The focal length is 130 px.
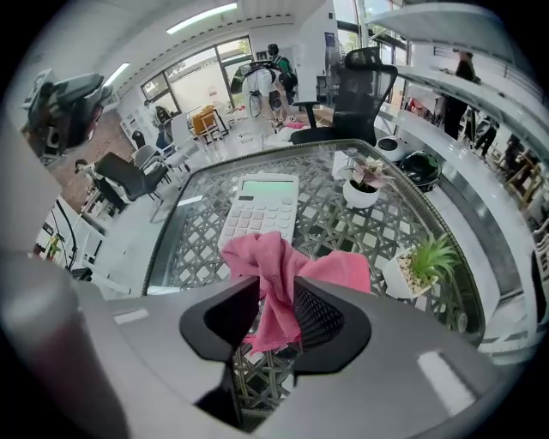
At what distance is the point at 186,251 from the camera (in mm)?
228

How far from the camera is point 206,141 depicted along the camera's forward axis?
2.618 m

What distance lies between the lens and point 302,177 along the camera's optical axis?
1.000 feet

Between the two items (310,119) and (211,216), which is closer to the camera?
(211,216)

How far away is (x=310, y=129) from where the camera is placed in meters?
0.991

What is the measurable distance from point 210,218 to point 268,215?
15.2 centimetres

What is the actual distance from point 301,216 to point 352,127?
103.9cm

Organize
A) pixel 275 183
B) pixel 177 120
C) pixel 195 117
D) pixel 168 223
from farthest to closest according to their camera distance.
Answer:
pixel 195 117 > pixel 177 120 > pixel 168 223 > pixel 275 183

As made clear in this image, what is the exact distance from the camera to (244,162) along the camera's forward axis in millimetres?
391

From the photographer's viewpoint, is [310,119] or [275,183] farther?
[310,119]

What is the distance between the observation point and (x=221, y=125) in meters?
2.778

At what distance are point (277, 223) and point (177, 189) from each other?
218.0 centimetres

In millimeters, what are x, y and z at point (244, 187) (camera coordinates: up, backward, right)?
(52, -243, -60)

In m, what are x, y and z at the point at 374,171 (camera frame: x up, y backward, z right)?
(0.063, -0.156, 0.146)

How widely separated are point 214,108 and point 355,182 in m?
3.198

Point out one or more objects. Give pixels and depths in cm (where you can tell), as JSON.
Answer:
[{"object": "white calculator", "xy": [262, 211], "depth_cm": 21.1}, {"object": "pink cloth", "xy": [282, 275]}, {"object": "small green plant", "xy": [425, 262]}]

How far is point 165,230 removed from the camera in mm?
263

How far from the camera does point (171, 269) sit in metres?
0.205
